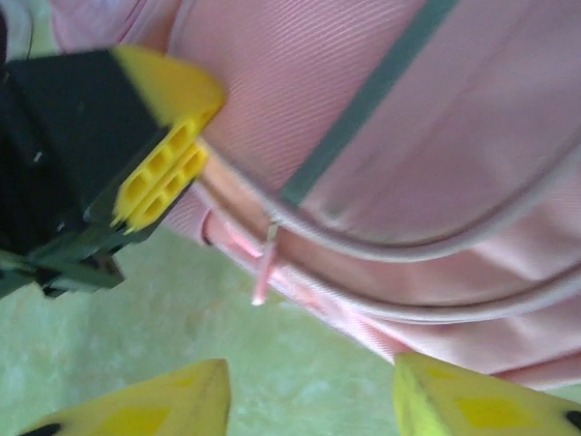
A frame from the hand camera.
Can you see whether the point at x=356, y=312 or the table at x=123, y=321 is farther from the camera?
the table at x=123, y=321
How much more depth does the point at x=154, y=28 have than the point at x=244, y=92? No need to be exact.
45 millimeters
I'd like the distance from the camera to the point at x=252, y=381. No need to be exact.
274 millimeters
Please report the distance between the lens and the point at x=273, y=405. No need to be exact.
265 millimeters
